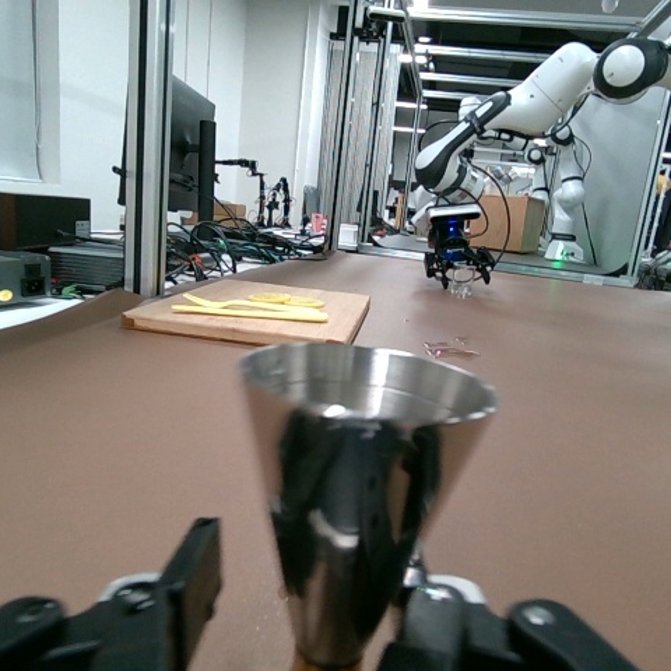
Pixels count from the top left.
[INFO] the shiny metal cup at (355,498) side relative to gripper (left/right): right
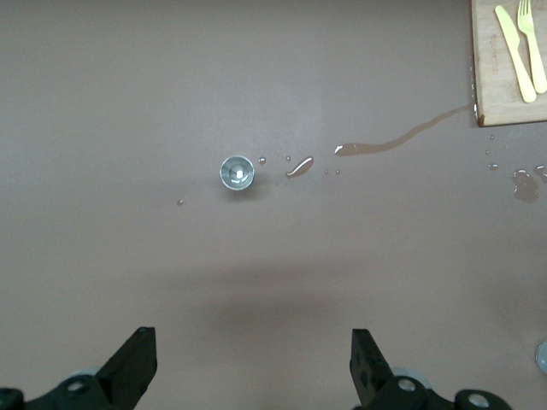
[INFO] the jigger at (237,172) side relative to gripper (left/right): left
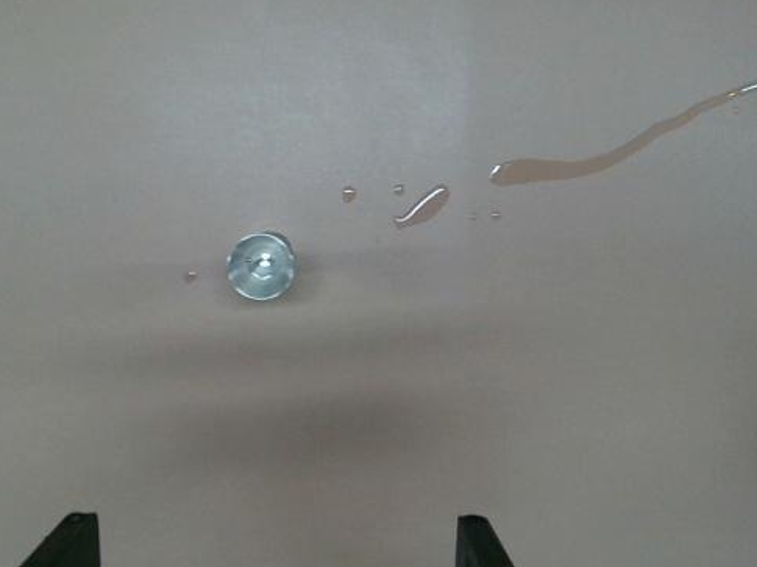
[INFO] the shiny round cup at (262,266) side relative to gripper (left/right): left
